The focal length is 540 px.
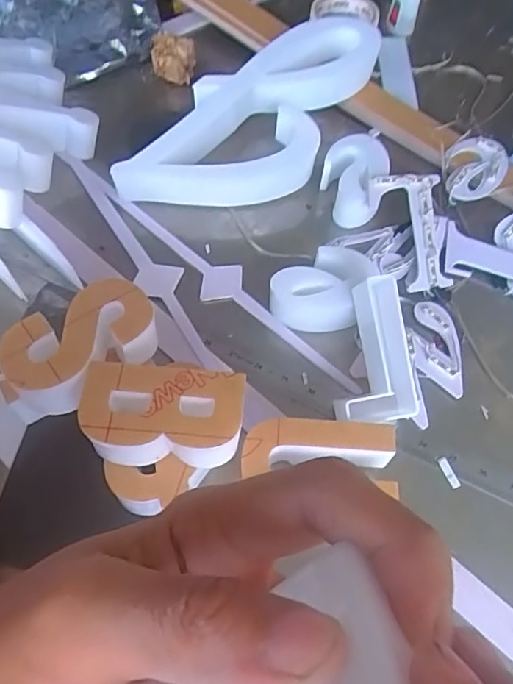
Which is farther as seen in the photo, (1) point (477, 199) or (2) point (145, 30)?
(2) point (145, 30)

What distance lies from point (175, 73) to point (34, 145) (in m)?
0.23

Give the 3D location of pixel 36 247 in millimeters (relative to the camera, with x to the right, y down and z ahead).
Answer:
(-209, -89, 513)

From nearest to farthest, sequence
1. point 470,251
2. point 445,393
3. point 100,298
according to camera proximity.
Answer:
point 100,298 → point 445,393 → point 470,251

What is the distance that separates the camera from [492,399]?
0.47 metres

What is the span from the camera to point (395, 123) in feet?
2.06

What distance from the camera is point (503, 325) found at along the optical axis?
0.51 m

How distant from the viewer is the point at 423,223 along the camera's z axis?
20.91 inches

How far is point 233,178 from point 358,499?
1.562 ft

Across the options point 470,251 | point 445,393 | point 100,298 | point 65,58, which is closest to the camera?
point 100,298

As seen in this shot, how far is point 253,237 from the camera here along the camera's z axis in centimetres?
57.2

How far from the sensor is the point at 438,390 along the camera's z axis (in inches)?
18.56

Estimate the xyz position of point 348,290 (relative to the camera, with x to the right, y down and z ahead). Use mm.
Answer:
(79, -44, 470)

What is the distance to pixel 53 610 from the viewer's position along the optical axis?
0.350 ft

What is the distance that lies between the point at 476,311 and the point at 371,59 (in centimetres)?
32.3

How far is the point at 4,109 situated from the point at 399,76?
0.52 meters

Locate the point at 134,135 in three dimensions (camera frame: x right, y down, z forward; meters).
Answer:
(-0.150, -0.253, 0.665)

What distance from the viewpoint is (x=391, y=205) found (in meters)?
0.55

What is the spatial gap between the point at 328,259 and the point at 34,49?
1.428ft

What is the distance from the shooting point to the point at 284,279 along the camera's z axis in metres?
0.48

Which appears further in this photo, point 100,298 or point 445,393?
point 445,393

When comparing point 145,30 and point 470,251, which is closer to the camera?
point 470,251

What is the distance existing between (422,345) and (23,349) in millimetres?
326
